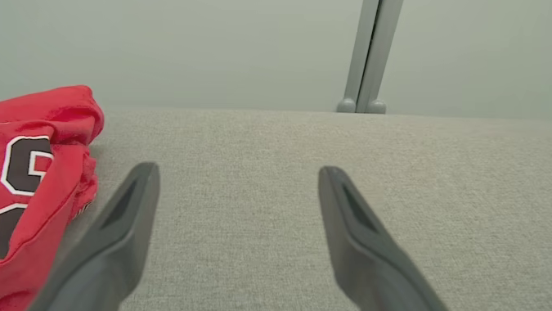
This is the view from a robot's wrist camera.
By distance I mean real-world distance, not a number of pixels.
* **distance between the point at x=53, y=304 and the point at x=490, y=163:** 44.8 cm
* **sensor-to-point at x=340, y=21 distance:** 80.9 cm
* **more remote of the point at x=277, y=42 and the point at x=490, y=163:** The point at x=277, y=42
* **Distance (the point at x=117, y=132, the point at x=129, y=219):** 35.3 cm
* **additional distance the point at x=401, y=232 beyond the point at x=53, y=304:** 25.6 cm
